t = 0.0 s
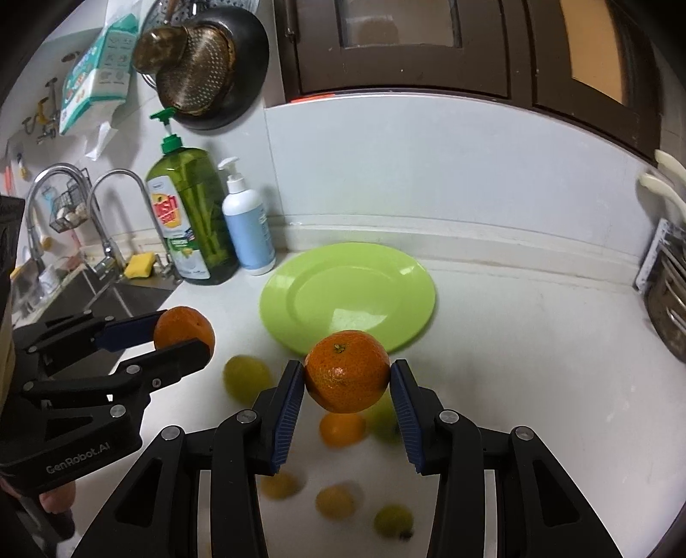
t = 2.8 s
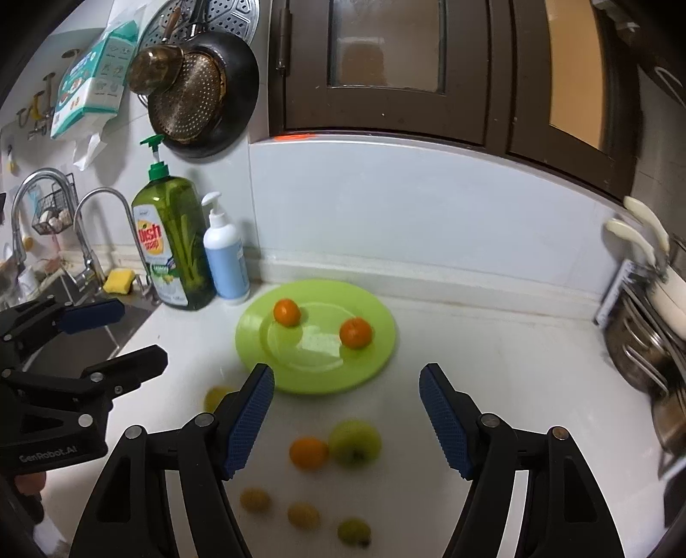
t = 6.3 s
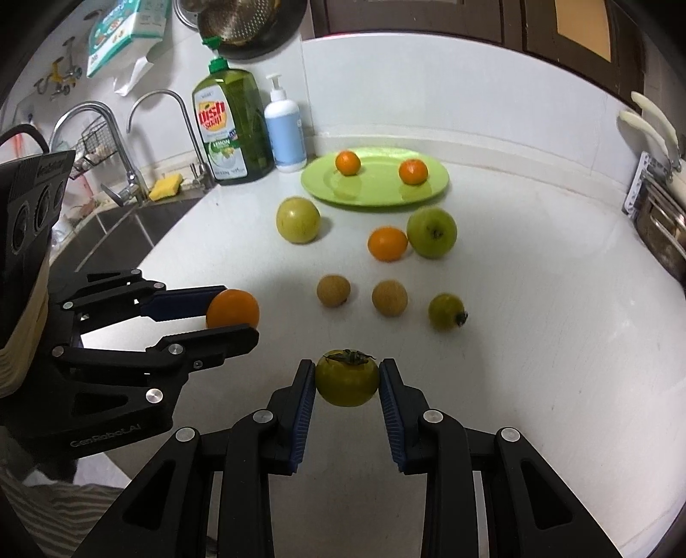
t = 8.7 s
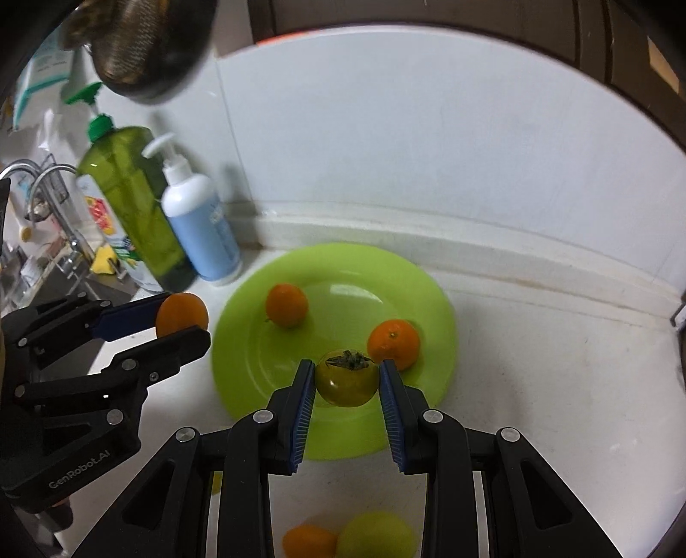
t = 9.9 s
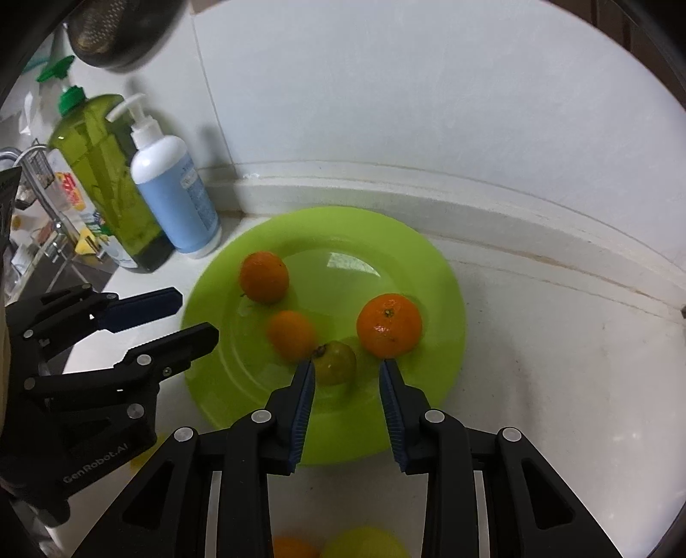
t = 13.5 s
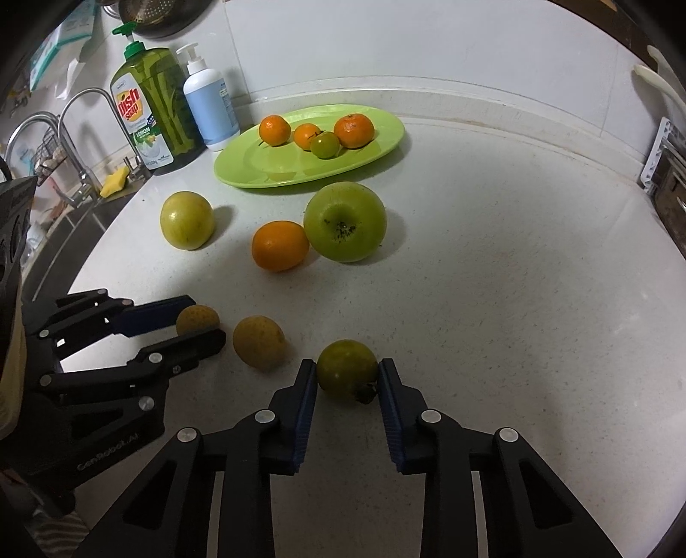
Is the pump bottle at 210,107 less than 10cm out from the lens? no
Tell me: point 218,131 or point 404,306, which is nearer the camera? Point 404,306 is the nearer one.
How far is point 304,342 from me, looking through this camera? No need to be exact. 15cm or so.
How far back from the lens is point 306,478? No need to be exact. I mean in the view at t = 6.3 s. 14cm or so.
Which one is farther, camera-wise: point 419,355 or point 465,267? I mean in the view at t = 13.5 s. My answer is point 465,267.
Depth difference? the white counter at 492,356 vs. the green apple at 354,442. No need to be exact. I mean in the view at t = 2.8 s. About 14cm.
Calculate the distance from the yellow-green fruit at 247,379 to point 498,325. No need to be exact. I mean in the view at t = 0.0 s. Estimated: 29cm.
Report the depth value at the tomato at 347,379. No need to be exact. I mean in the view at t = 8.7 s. Close to 11cm.
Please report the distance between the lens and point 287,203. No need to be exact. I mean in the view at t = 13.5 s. 22cm or so.
